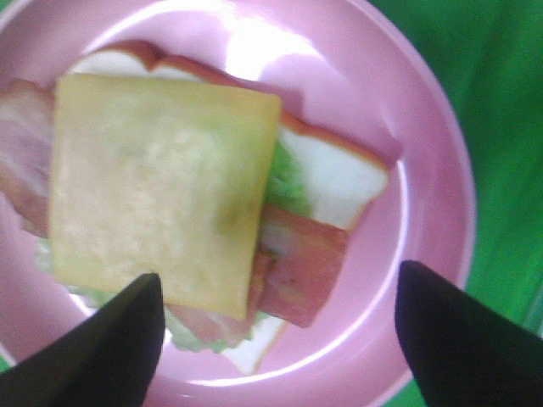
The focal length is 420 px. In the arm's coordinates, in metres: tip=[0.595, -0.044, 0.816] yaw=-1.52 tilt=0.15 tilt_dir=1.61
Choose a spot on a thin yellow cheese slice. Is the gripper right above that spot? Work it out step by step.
Thin yellow cheese slice: at (161, 161)
Where the gripper would land: (287, 228)
Error right in the picture ~ -0.046 m
Error up in the picture ~ 0.025 m
Picture right, in the arm's axes = (cos(yaw), sin(yaw)) = (cos(-1.52), sin(-1.52)) = (0.051, -0.999)
Picture up, in the arm's axes = (-sin(yaw), cos(yaw)) = (0.999, 0.051)
Move = error right * picture right + error up * picture up = -0.046 * (0.051, -0.999) + 0.025 * (0.999, 0.051) = (0.023, 0.047) m
New position = tip + move = (0.595, -0.044) + (0.023, 0.047) = (0.618, 0.003) m
Length of the move = sqrt(0.023**2 + 0.047**2) = 0.052 m
Lined up (within 0.02 m)? 0.052 >= 0.02, so no
